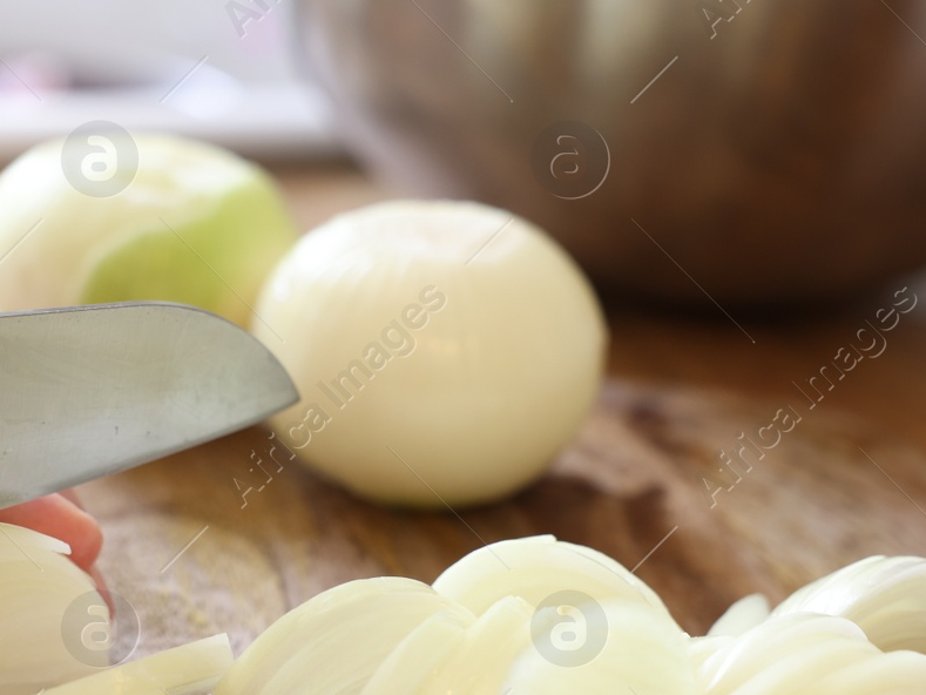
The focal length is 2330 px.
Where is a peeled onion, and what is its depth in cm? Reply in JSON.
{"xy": [432, 351], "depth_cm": 49.8}
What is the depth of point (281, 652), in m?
0.42
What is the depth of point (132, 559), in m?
0.49
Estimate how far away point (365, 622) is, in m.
0.42
